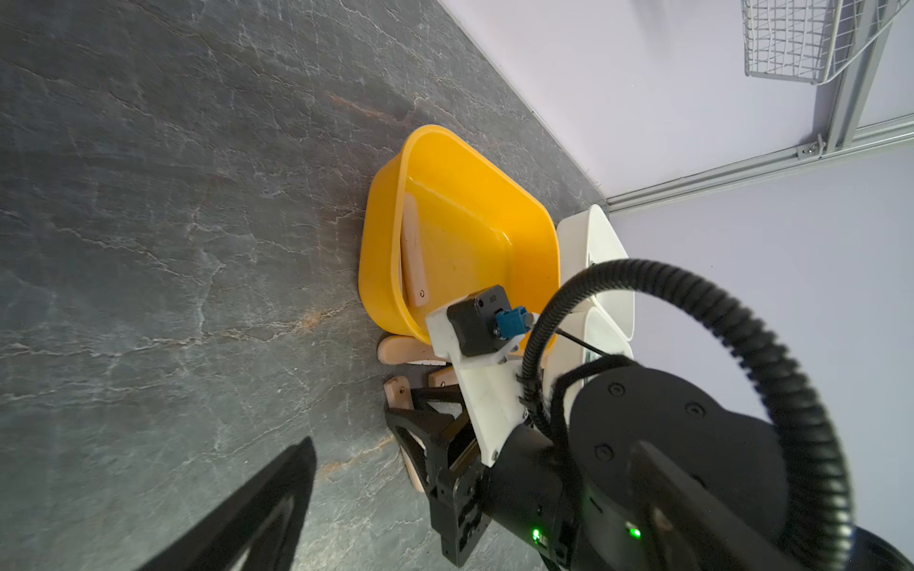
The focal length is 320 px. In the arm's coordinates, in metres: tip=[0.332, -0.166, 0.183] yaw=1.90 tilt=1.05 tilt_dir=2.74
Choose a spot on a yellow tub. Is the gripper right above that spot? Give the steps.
Yellow tub: pixel (483, 234)
Where the gripper would land: (257, 410)
Offset right in the image ~ 0.225 m
Offset up in the image ~ 0.172 m
Image right, in the arm's axes = (cos(yaw), sin(yaw)) = (cos(1.90), sin(1.90)) = (-0.323, 0.946)
Image up, in the arm's axes = (-sin(yaw), cos(yaw)) = (-0.946, -0.323)
Move = offset right * image right + offset up * image up = 0.225 * (-0.323, 0.946) + 0.172 * (-0.946, -0.323) = (-0.235, 0.157) m
New position = tip + move = (0.332, -0.166) + (-0.235, 0.157) = (0.097, -0.009) m
Distance to move = sqrt((-0.235)**2 + 0.157**2) = 0.283 m
Lined up (within 0.02 m)? 0.283 >= 0.02, so no
